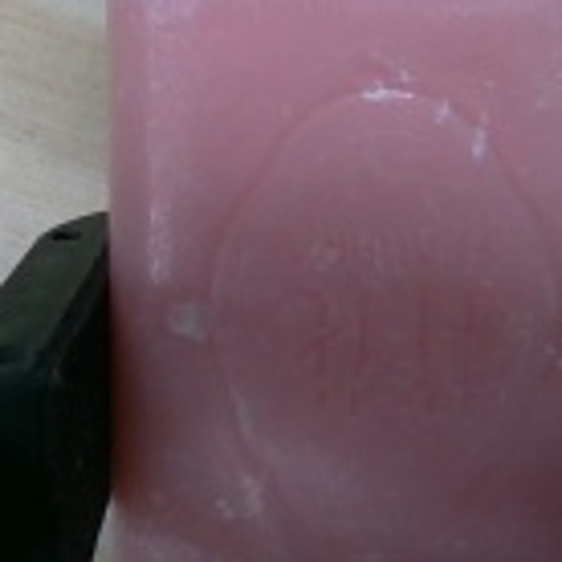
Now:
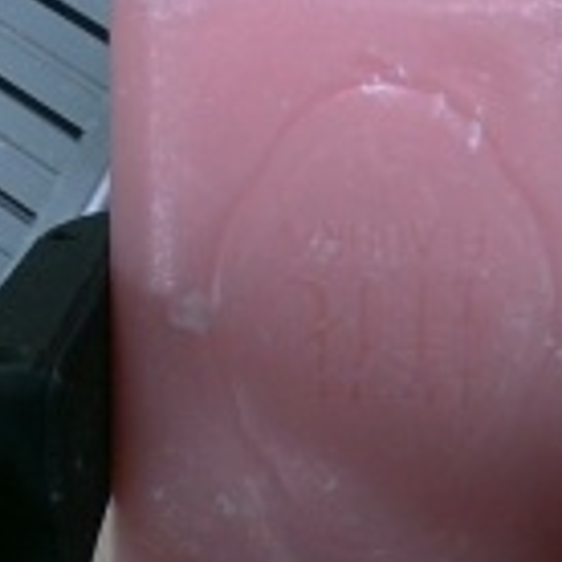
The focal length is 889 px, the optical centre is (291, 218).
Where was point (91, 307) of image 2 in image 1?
on the gripper
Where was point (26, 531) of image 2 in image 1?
on the gripper
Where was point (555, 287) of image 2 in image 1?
moved
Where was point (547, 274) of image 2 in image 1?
moved
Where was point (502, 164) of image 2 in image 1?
moved
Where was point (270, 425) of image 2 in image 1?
moved
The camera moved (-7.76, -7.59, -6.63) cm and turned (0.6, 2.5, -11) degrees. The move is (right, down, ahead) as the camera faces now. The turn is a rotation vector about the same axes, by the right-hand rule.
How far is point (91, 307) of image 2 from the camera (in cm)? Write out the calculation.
Same point in image 1: it moves with the camera, so can't triangulate
Depth ~ 8.0 cm
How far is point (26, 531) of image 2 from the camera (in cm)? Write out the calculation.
Same point in image 1: it moves with the camera, so can't triangulate
Depth ~ 7.1 cm
